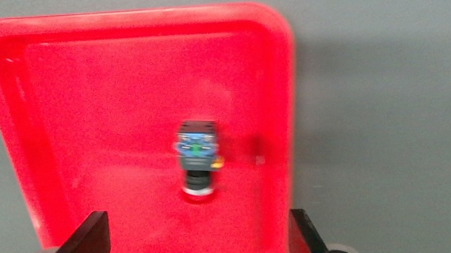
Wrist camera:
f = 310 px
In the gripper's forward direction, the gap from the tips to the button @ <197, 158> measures 11.8 centimeters.
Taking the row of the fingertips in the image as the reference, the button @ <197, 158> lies above it.
